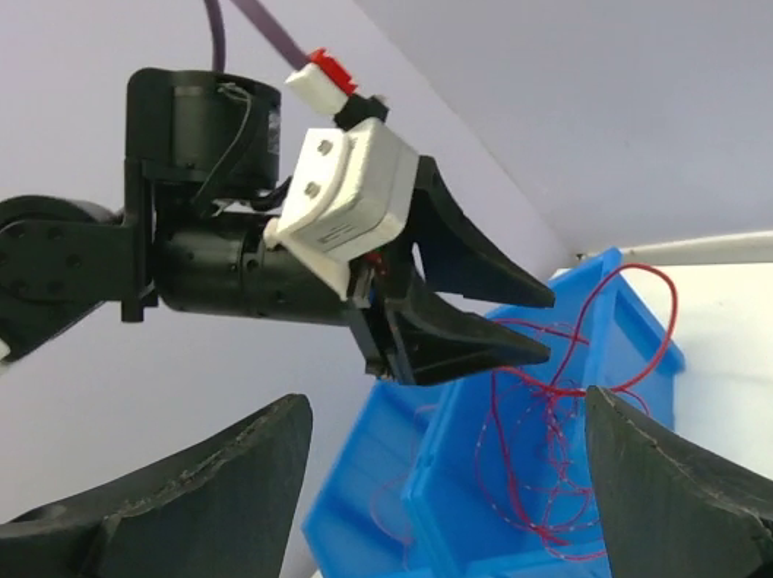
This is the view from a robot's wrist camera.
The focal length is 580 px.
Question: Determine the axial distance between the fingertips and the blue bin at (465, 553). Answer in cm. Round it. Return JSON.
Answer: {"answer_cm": 6}

